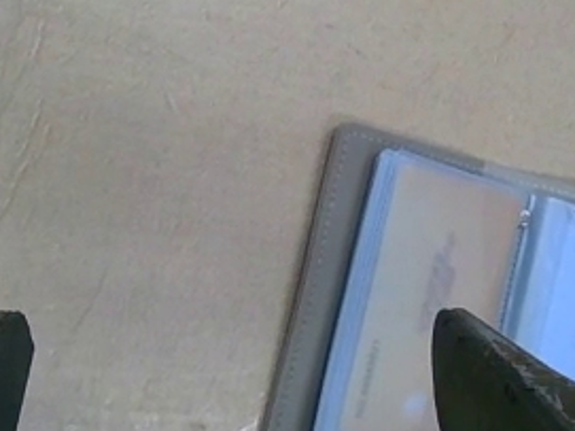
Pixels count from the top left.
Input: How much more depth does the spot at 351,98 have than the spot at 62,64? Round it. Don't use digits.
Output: Four centimetres.
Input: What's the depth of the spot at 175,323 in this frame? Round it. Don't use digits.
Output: Twenty-four centimetres.
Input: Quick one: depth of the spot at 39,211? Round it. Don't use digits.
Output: Twenty-two centimetres.
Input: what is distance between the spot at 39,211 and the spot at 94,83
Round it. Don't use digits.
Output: Four centimetres.
